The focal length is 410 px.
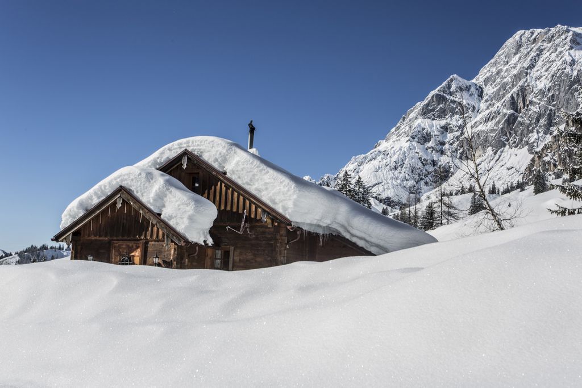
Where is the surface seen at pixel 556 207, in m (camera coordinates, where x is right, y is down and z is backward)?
(23.08, 1.19, -35.47)

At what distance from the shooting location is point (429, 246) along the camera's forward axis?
15.6ft

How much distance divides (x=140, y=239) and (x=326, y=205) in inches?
247

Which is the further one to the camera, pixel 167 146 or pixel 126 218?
pixel 167 146

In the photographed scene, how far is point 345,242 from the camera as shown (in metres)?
14.5

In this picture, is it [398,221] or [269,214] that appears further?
[398,221]

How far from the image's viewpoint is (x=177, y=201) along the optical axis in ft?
42.7

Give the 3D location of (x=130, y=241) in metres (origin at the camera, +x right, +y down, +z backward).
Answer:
(-5.38, 1.58, -13.65)

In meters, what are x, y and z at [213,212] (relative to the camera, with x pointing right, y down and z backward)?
(-2.47, 0.58, -13.05)

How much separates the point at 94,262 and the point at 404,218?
227 ft

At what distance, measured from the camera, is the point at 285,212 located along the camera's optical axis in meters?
13.9

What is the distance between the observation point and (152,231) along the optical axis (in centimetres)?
1313

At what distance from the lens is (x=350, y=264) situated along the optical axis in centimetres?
448

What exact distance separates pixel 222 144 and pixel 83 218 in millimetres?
5661

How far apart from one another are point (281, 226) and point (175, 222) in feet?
11.6

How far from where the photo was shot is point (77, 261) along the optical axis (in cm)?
552

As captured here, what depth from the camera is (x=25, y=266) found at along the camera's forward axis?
5051 millimetres

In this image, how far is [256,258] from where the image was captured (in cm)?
1439

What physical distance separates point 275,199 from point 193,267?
12.4 ft

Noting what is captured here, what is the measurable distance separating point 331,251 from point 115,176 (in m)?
8.13
